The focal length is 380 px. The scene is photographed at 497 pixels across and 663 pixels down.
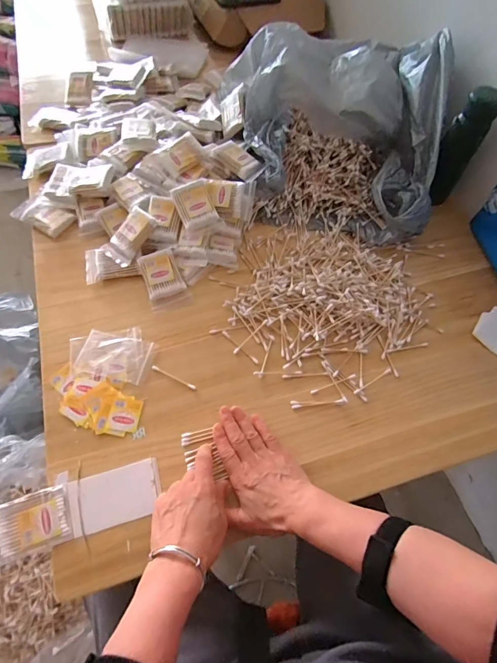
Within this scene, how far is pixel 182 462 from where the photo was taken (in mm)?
475

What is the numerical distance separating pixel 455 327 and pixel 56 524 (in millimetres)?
579

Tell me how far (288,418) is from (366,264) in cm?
27.8

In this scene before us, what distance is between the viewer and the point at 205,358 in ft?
1.75

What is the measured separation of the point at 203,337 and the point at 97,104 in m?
0.56

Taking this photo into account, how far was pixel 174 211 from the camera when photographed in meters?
0.59

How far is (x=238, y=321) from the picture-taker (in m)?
0.56

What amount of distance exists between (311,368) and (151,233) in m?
0.32

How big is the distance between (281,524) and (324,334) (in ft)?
0.85

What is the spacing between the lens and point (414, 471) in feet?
1.57

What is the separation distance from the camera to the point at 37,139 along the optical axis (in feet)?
2.36

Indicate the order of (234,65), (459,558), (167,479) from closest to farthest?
1. (459,558)
2. (167,479)
3. (234,65)

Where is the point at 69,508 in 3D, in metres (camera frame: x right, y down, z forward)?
(-0.204, 0.202, 0.434)

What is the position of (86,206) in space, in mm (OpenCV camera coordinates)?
(-271, -209, 638)

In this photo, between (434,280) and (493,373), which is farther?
(434,280)

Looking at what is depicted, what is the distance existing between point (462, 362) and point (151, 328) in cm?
44.3

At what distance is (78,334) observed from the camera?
537mm

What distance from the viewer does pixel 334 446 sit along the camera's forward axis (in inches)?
19.06

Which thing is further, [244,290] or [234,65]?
[234,65]

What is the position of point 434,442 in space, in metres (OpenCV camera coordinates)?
(0.240, 0.144, 0.491)

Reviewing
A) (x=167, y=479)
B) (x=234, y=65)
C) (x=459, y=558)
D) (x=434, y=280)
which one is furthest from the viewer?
(x=234, y=65)

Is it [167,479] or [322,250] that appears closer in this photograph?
[167,479]

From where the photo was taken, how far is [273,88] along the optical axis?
2.005ft
